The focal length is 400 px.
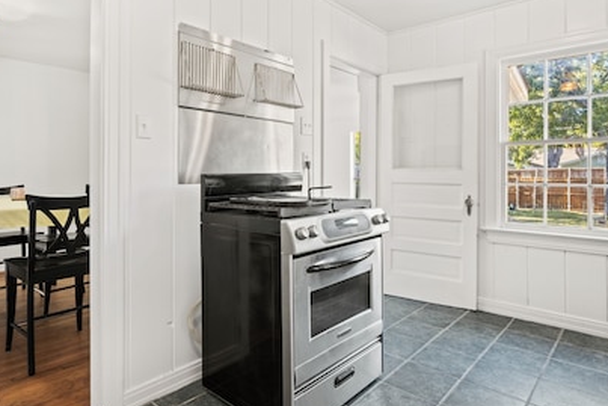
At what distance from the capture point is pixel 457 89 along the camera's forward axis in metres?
3.61

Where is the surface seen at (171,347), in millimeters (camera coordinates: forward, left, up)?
(2251, 735, -782)

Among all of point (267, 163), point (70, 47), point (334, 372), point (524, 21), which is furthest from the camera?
point (70, 47)

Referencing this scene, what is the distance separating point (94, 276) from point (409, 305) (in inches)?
105

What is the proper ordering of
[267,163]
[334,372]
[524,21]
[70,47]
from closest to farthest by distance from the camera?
[334,372]
[267,163]
[524,21]
[70,47]

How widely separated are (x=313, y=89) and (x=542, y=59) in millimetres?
1883

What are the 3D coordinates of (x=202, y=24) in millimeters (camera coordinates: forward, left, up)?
(2290, 606, 1062)

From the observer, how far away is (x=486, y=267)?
11.9 feet

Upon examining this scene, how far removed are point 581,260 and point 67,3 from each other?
4552mm

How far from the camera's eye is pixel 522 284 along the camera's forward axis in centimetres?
345

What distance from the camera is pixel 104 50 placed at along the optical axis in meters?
1.85

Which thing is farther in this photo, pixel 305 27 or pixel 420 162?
pixel 420 162

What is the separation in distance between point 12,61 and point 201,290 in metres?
4.33

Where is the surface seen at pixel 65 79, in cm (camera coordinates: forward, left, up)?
(509, 319, 166)

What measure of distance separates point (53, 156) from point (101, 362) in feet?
13.6

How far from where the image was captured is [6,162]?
4661 millimetres

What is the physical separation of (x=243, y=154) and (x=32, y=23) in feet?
9.03

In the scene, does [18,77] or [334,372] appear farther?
[18,77]

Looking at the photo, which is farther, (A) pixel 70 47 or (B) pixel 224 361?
(A) pixel 70 47

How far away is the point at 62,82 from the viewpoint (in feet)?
16.6

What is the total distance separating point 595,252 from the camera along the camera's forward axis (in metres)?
3.13

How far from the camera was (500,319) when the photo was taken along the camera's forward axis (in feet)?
11.3

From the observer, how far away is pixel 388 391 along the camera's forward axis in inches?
91.0
